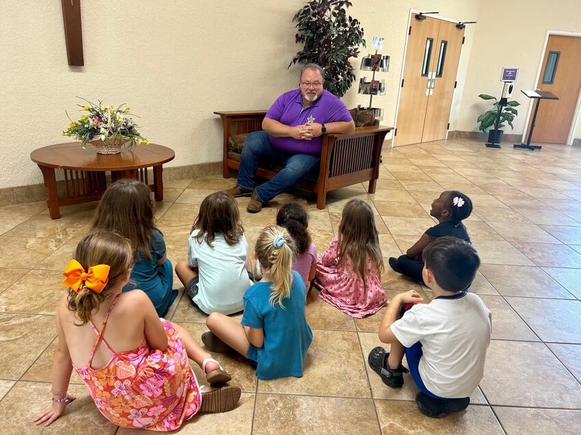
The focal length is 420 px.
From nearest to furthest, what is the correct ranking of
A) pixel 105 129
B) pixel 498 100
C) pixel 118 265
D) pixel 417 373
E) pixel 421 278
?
pixel 118 265
pixel 417 373
pixel 421 278
pixel 105 129
pixel 498 100

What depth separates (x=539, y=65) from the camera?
8.02 m

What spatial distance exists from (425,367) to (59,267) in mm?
2056

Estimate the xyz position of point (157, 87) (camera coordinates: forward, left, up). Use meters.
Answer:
(3.93, 1.24, 1.21)

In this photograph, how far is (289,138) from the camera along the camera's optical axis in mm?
3676

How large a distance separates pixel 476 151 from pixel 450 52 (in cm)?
187

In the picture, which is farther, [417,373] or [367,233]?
[367,233]

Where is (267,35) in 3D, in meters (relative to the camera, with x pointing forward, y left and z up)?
(4.56, 0.25, 1.96)

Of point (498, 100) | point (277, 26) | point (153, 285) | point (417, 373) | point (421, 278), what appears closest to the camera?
point (417, 373)

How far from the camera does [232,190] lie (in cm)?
389

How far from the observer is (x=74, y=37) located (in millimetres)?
3279

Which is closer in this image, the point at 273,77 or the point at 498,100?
the point at 273,77

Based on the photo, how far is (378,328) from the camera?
6.76ft

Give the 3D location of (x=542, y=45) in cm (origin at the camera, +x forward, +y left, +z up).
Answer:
(793, -473, 324)

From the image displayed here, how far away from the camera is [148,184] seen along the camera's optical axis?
386 centimetres

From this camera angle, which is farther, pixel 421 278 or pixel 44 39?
pixel 44 39

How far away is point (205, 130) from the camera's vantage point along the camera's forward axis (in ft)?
14.4

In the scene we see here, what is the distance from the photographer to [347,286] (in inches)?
87.0

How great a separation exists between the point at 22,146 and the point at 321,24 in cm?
315

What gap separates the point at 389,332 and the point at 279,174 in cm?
227

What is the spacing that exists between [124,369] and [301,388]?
0.68m

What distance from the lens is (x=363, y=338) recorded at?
1958 mm

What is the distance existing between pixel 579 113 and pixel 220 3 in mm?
7623
